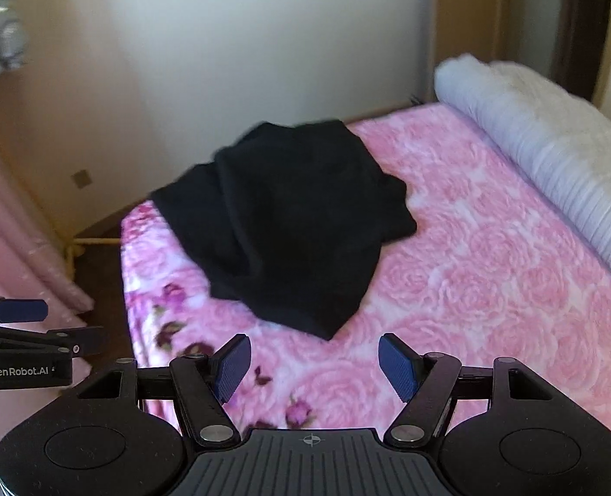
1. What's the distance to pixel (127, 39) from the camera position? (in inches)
Approximately 38.6 inches.
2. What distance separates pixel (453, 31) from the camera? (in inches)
Approximately 50.3 inches.
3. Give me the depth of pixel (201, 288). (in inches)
Approximately 19.5 inches.
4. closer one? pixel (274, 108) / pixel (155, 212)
Pixel (155, 212).
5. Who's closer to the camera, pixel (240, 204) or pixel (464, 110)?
Pixel (240, 204).
